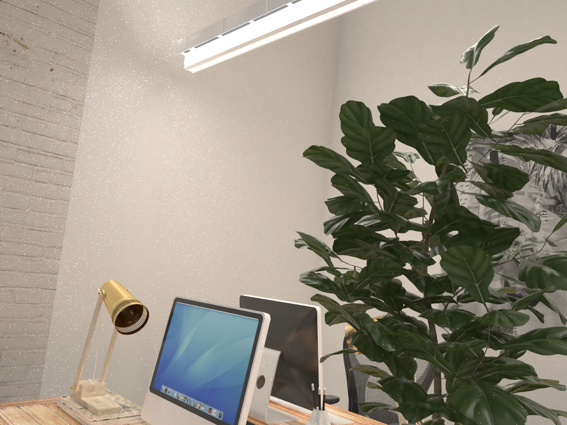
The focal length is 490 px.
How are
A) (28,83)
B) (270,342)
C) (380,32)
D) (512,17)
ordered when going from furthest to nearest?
(380,32)
(512,17)
(28,83)
(270,342)

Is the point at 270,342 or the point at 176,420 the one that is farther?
the point at 270,342

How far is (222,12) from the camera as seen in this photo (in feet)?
10.7

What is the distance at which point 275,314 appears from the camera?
2073 millimetres

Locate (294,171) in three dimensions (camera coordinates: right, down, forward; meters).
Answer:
(0.09, -0.37, 3.73)

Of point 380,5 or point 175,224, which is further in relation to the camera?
point 380,5

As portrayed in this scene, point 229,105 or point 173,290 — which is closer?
point 173,290

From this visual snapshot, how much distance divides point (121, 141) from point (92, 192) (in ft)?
1.10

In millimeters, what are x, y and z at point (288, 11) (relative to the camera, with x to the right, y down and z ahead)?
(20, -893, 2105)

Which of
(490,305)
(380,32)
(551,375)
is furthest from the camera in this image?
(380,32)

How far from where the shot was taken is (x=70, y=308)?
2.56 metres

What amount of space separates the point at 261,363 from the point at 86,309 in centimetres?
112

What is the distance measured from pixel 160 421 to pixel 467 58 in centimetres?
135

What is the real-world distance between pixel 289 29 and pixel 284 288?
2021 mm

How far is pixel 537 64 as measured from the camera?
2903mm

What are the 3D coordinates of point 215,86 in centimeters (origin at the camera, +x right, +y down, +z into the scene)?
(-45, -88, 322)

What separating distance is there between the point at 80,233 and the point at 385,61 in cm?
251

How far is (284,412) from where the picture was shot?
2.11 m

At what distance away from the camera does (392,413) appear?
8.51ft

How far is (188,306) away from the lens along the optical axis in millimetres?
1650

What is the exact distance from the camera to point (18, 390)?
2392mm

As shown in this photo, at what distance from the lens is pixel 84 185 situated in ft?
8.61

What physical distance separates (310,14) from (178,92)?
1269mm
